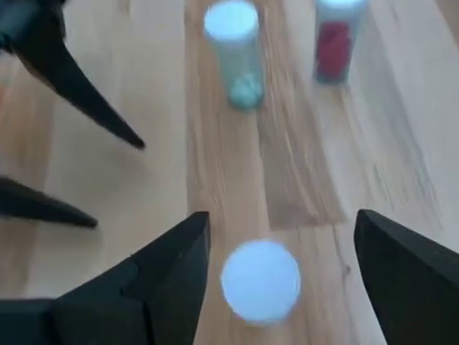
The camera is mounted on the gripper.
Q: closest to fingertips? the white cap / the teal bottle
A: The white cap
